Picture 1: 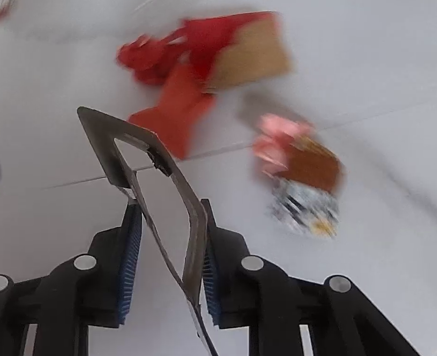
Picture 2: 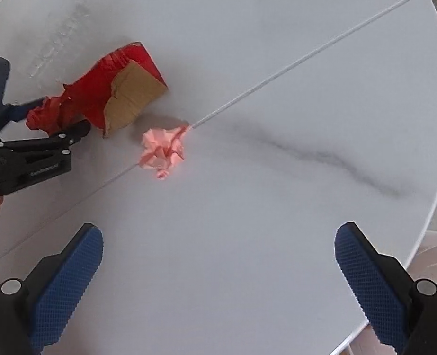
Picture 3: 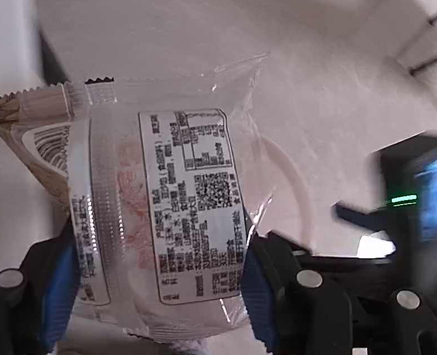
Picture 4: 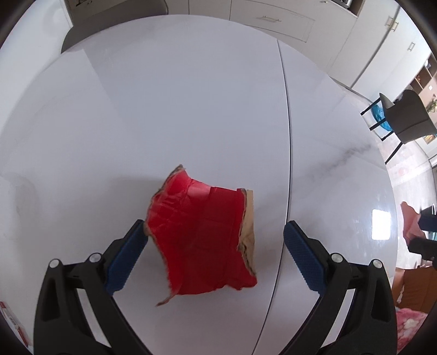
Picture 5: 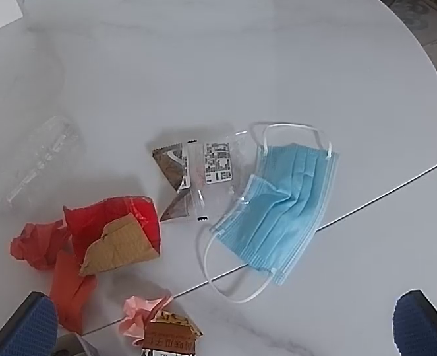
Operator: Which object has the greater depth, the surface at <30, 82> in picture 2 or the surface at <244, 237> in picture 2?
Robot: the surface at <30, 82> in picture 2
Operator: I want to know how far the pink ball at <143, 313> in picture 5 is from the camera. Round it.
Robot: 0.33 m
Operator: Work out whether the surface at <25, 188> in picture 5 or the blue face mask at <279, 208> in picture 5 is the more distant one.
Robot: the surface at <25, 188> in picture 5
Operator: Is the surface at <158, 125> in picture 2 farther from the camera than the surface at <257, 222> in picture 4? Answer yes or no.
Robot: yes
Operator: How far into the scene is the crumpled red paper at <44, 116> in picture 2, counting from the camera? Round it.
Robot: 0.26 m
